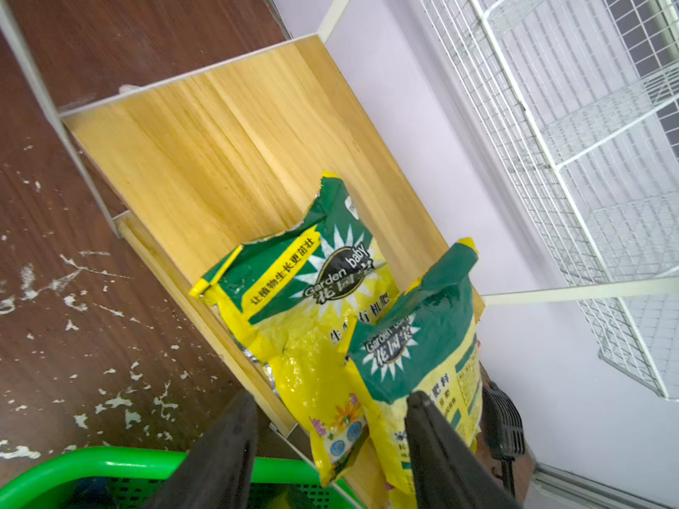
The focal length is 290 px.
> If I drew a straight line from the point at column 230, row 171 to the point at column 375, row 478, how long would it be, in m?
Just about 0.207 meters.
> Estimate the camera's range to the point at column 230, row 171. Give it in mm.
Approximately 180 millimeters.
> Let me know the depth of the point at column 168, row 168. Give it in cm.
I'd say 16.1 centimeters.
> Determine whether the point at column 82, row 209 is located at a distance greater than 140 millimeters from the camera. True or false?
True.
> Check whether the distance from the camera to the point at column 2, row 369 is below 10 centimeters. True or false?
False.
